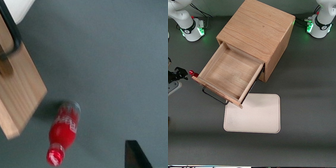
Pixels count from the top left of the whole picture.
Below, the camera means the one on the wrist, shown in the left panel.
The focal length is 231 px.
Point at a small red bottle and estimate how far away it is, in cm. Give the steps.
Location: (61, 131)
Edges: (49, 131), (75, 136)
Span in the image = sqrt((75 - 49)**2 + (136 - 131)**2) = 26 px
True span ~ 5.2 cm
Depth = focal length * true span / span in the image = 231 * 5.2 / 26 = 46.2 cm
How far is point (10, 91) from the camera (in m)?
0.257
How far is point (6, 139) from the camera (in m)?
0.601
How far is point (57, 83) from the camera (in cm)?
54.5
